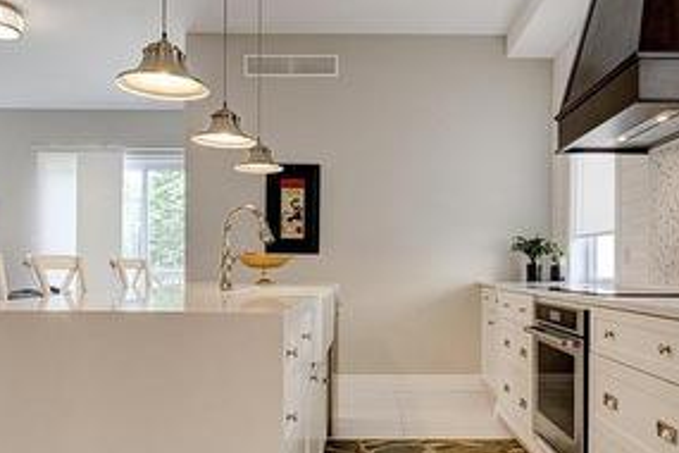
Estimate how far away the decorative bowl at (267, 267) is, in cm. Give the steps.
Opposite edges: (238, 260), (289, 260)
Actual span ≈ 25.8 cm
Apparent span = 289 − 238 = 51 px
Focal length ≈ 590 px
Depth = focal length × actual span / apparent span = 590 × 25.8 / 51 = 298.5 cm
